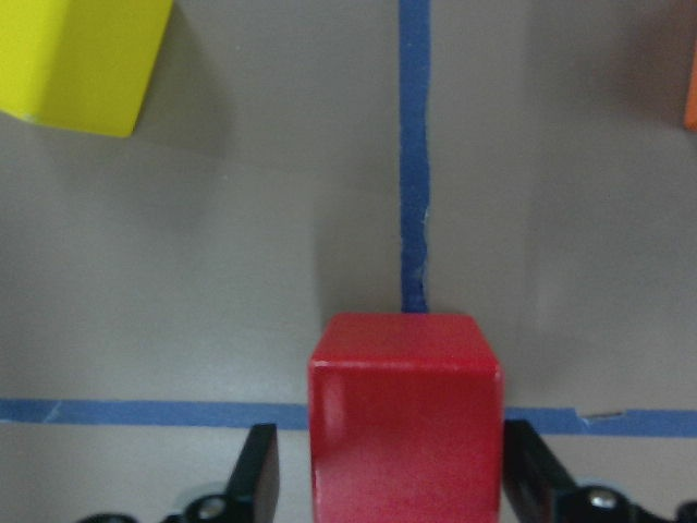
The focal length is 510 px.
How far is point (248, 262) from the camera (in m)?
0.177
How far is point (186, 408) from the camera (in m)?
0.188
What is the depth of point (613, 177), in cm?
16.0
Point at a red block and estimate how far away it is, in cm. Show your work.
Position in the image: (407, 387)
Opposite edges: (310, 418), (502, 418)
Span in the image = 502 - 310 = 192 px
Actual span ≈ 4.9 cm
Depth = focal length × actual span / span in the image = 510 × 4.9 / 192 = 13.0 cm
